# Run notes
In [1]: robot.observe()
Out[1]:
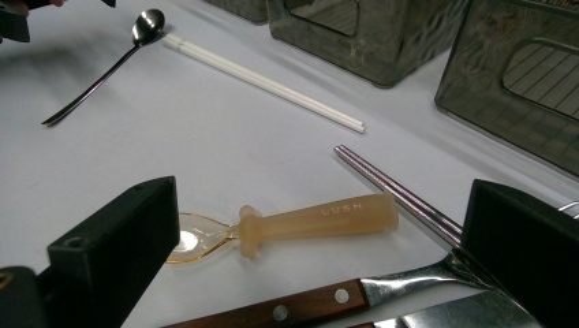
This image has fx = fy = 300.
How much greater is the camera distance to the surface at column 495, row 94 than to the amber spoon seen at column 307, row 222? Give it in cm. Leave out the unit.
2.4
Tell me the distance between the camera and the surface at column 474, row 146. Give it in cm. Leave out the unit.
18.4
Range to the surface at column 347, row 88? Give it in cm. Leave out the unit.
23.6
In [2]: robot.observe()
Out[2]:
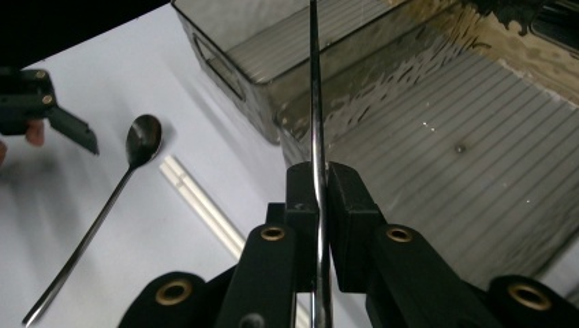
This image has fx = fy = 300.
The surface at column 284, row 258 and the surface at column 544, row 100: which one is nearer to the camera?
surface at column 284, row 258
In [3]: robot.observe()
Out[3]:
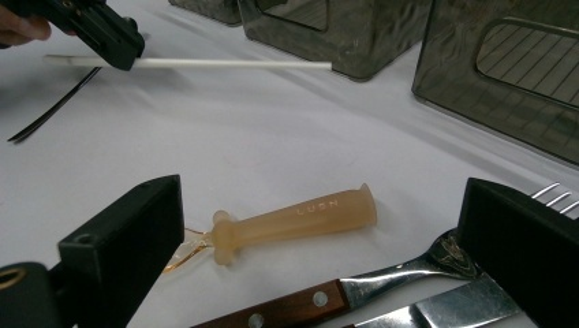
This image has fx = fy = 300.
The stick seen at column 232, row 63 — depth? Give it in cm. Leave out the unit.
25.3
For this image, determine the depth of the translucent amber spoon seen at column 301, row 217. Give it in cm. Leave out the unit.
13.9
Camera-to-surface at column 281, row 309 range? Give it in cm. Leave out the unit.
11.8
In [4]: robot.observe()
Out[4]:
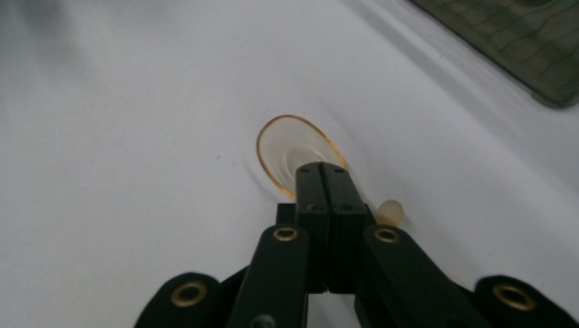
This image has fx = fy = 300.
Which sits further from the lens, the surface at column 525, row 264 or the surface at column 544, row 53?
surface at column 544, row 53
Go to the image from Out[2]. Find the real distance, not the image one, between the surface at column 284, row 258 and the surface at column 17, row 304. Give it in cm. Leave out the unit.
27.2
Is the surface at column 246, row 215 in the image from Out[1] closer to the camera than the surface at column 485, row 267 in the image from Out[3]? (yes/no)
No.
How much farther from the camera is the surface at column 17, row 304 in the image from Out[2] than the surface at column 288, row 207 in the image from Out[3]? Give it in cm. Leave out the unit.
7.4
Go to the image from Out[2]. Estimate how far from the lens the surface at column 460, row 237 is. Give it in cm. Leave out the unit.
21.0
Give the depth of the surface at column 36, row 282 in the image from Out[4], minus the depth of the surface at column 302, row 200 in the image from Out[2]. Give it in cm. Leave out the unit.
2.9
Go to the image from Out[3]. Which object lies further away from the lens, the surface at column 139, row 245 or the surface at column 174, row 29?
surface at column 174, row 29
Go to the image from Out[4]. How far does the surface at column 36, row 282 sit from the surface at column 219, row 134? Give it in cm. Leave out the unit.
8.7
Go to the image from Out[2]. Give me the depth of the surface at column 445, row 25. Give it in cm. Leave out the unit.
24.6
